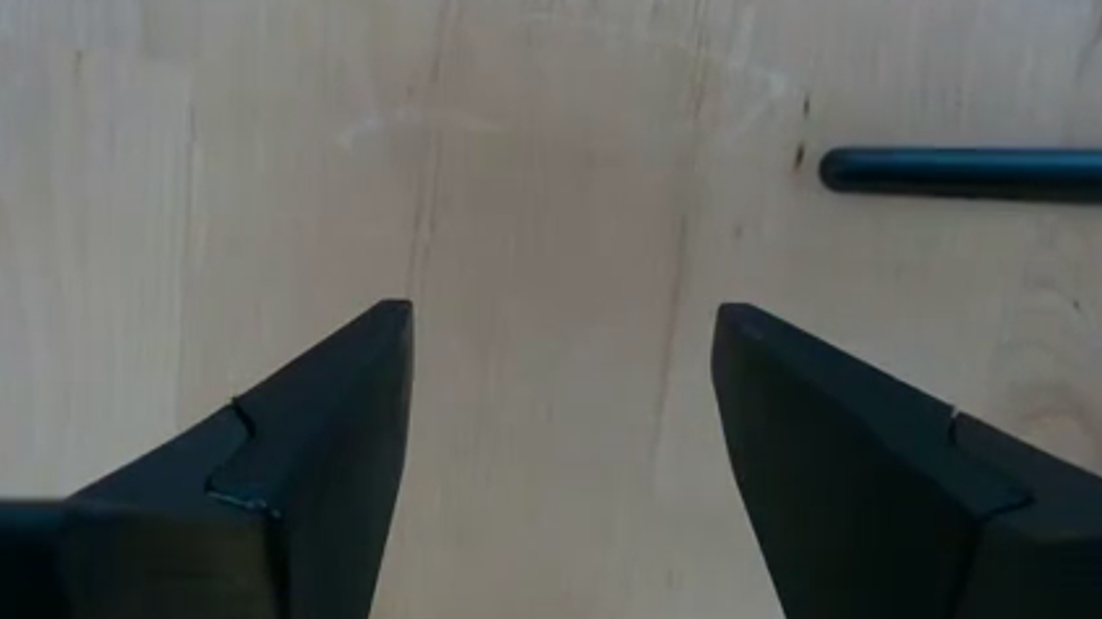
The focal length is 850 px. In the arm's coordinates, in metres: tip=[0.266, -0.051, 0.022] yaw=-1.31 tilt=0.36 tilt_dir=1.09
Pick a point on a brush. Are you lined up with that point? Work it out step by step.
Brush: at (1064, 176)
Going straight down, the gripper lands at: (598, 284)
Offset right in the image: about 0.067 m
Offset up in the image: about 0.021 m
Image right, in the arm's axes = (cos(yaw), sin(yaw)) = (cos(-1.31), sin(-1.31)) = (0.258, -0.966)
Image up, in the arm's axes = (-sin(yaw), cos(yaw)) = (0.966, 0.258)
Move = offset right * image right + offset up * image up = 0.067 * (0.258, -0.966) + 0.021 * (0.966, 0.258) = (0.038, -0.059) m
New position = tip + move = (0.266, -0.051) + (0.038, -0.059) = (0.304, -0.110) m
Length of the move = sqrt(0.038^2 + (-0.059)^2) = 0.070 m
Lined up (within 0.02 m)? 0.070 >= 0.02, so no
